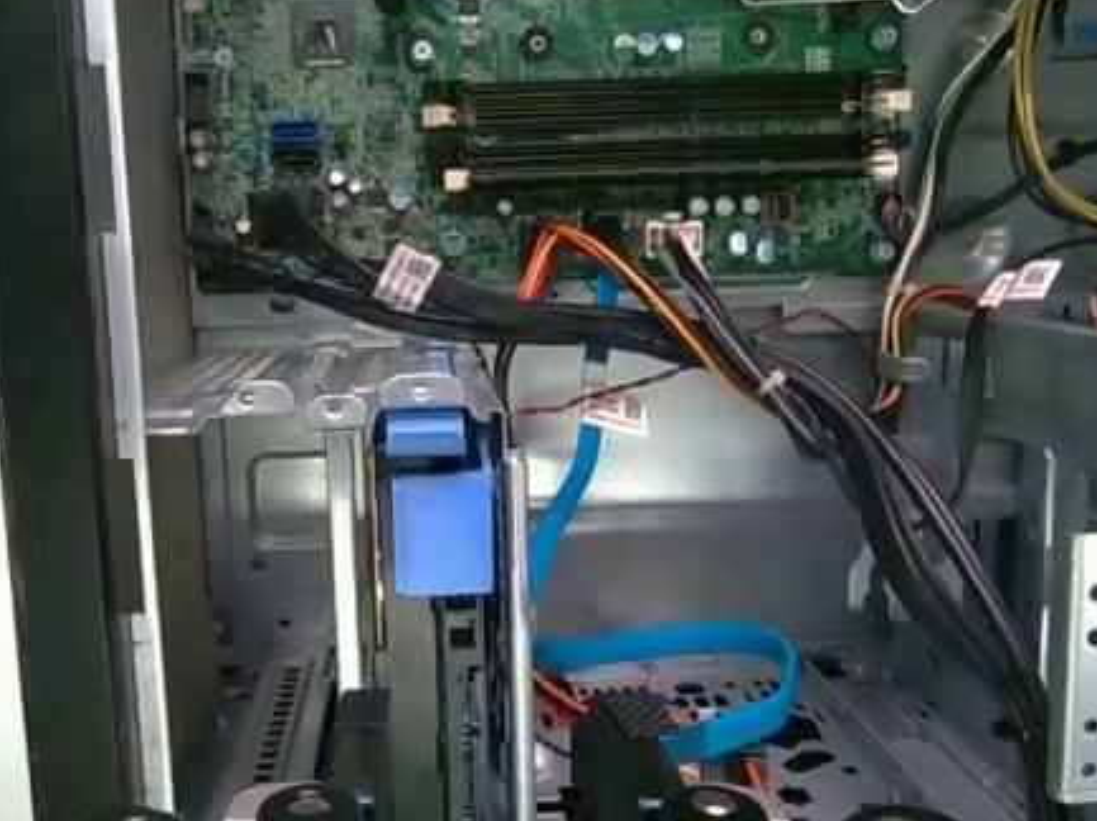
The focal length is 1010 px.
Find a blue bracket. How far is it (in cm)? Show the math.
Location: (439, 462)
Edge pixels: (436, 408), (447, 593)
Size in the image = √((447 - 436)² + (593 - 408)²) = 185 px
Actual size ≈ 4.0 cm
Distance = focal length × actual size / size in the image = 1010 × 4.0 / 185 = 21.8 cm
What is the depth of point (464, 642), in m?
0.223
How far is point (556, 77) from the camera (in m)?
0.341
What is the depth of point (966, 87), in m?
0.333
